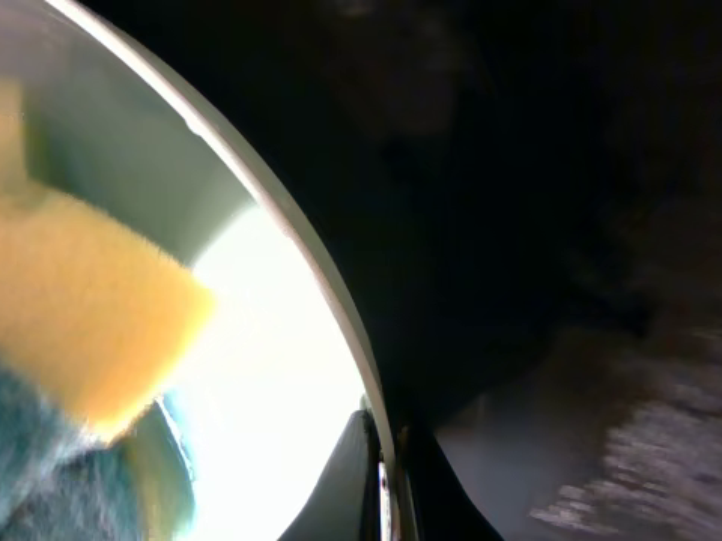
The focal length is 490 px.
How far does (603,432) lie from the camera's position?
9.1 cm

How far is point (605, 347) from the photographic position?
0.275ft

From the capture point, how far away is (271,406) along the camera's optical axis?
10.9 centimetres

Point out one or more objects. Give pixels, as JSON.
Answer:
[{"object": "sponge", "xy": [62, 301]}]

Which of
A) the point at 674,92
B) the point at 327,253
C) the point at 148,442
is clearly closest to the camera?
the point at 674,92

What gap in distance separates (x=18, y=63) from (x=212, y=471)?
99 mm

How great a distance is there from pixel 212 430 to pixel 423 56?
0.313 ft

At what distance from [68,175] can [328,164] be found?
5.6 centimetres

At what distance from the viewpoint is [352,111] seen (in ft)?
0.257

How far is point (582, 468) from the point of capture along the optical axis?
0.314 feet

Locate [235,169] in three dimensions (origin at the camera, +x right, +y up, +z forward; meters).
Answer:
(-0.022, 0.018, 0.088)

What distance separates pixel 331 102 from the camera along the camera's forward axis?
79 millimetres

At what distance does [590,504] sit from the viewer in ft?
0.324

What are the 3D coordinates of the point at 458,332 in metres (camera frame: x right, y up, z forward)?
(0.018, -0.012, 0.090)

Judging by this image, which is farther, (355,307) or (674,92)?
(355,307)

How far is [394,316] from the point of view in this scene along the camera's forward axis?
0.093 metres

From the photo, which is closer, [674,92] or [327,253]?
[674,92]

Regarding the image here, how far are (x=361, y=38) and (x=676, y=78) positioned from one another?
0.146ft
